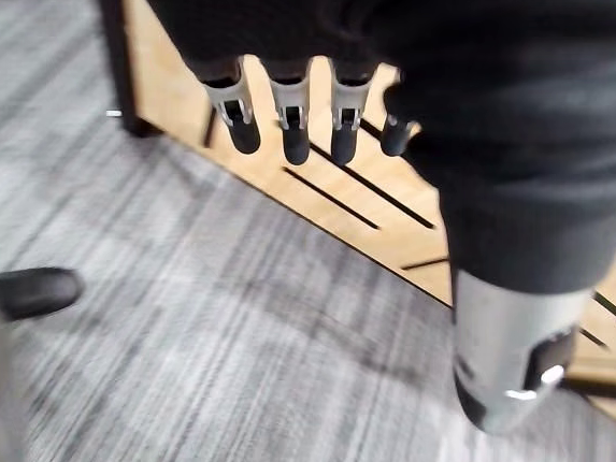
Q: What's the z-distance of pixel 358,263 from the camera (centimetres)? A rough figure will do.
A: Somewhere near 72 cm.
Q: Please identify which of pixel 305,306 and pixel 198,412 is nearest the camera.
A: It looks like pixel 198,412 is nearer.
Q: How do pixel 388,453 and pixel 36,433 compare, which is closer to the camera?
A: Going with pixel 36,433.
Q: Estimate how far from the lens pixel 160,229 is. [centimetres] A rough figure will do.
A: 62 cm.
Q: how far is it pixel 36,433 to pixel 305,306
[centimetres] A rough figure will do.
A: Roughly 45 cm.
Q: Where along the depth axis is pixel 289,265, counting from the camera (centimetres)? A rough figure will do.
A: About 68 cm.
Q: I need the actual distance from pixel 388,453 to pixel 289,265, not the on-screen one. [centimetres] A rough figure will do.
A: They're about 42 cm apart.
